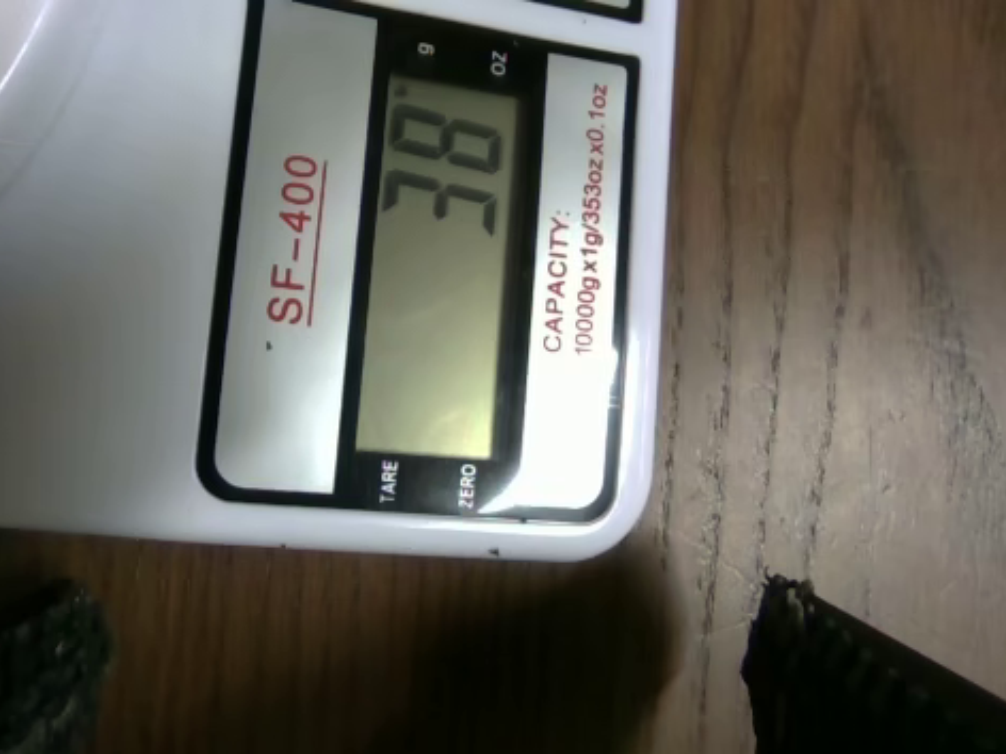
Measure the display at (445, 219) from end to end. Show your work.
Actual span ≈ 5.2 cm
Endpoints: (423, 454), (459, 87)
Apparent span = √((459 - 423)² + (454 - 87)²) = 369 px
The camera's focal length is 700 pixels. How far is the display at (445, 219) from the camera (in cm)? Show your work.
Depth = focal length × actual span / apparent span = 700 × 5.2 / 369 = 9.9 cm
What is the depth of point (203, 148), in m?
0.090
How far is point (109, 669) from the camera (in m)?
0.105
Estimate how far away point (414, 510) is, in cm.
9.2
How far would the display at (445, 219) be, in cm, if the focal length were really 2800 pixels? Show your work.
Depth = focal length × actual span / apparent span = 2800 × 5.2 / 369 = 39.5 cm
